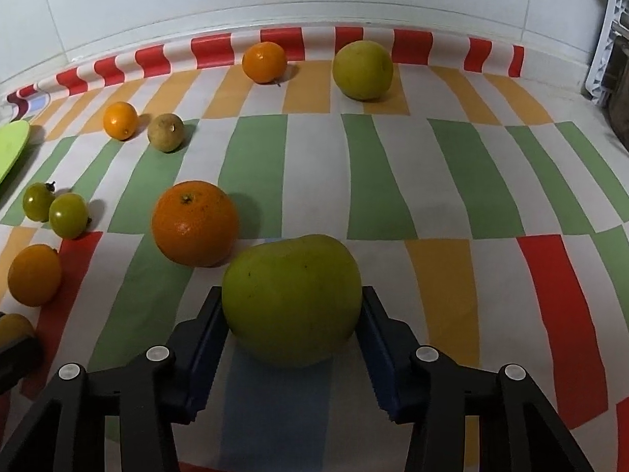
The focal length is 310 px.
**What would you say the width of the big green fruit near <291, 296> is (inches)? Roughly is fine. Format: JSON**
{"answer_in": 2}

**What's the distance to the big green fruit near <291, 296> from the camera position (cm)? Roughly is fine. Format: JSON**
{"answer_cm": 9}

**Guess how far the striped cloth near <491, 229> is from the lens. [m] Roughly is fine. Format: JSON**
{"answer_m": 0.15}

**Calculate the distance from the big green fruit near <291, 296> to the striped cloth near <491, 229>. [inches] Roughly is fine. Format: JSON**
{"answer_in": 5}

